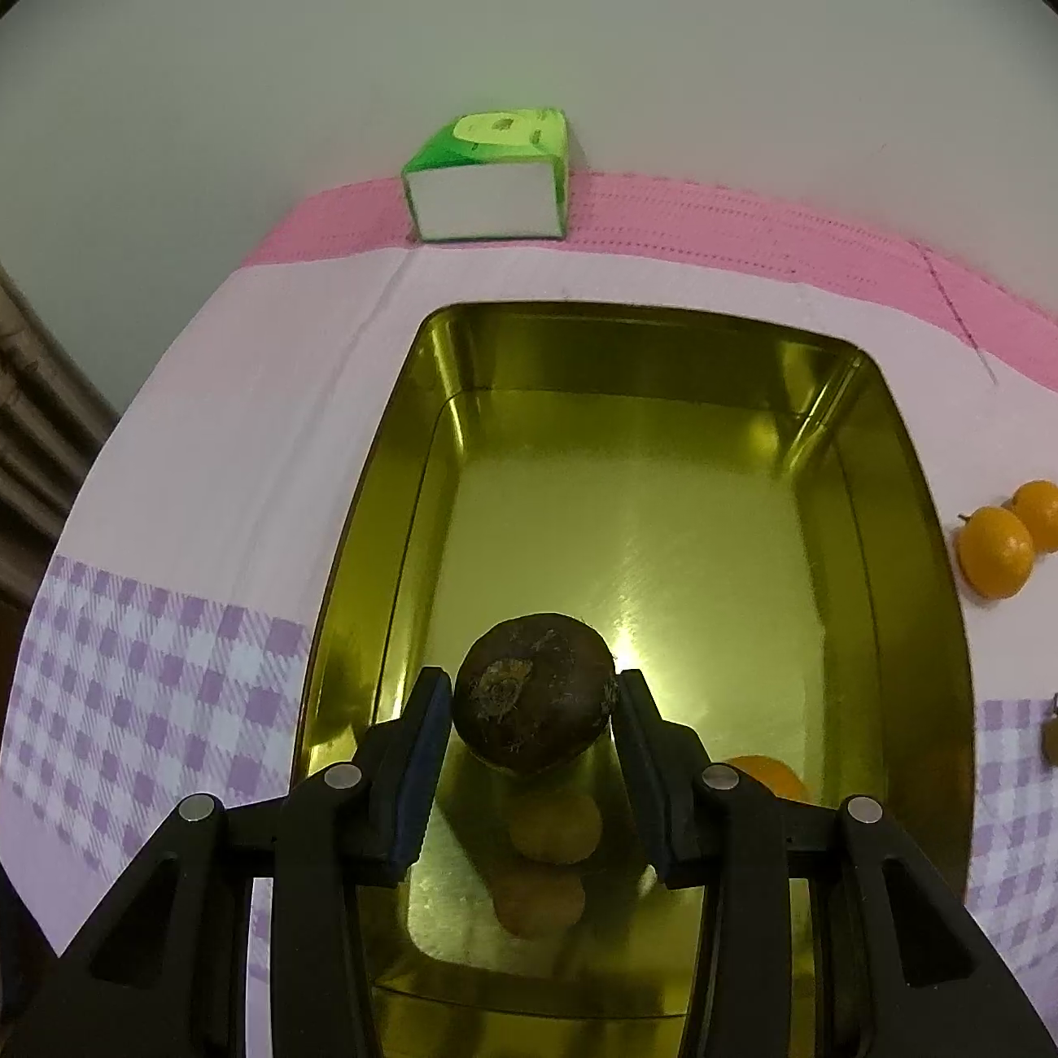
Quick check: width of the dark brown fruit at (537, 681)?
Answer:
Approximately 3.7 centimeters.
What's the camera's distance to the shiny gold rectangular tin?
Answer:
Approximately 18.1 centimeters.
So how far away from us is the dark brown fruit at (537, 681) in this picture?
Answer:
Approximately 10.6 centimeters.
